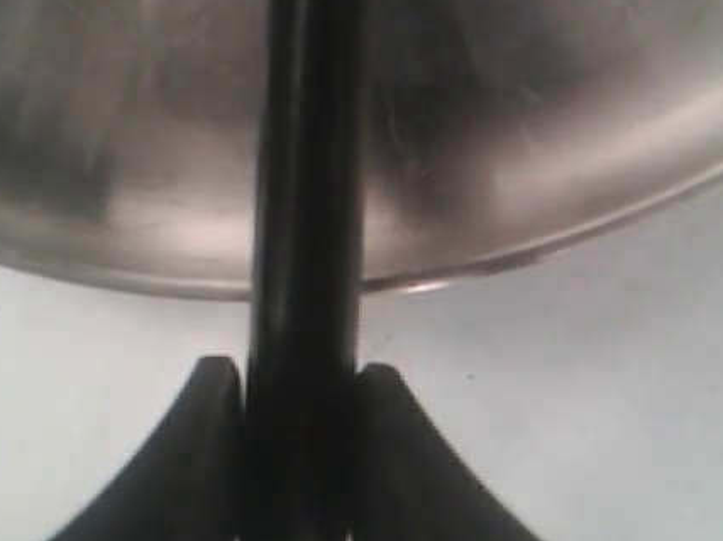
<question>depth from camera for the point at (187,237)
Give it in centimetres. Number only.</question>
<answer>13.5</answer>
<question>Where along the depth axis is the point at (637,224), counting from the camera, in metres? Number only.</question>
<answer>0.137</answer>
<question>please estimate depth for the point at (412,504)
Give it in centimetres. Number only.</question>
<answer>8.3</answer>
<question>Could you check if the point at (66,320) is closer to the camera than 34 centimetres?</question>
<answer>yes</answer>
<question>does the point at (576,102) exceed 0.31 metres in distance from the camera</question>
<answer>no</answer>
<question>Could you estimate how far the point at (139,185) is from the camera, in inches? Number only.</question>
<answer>5.3</answer>
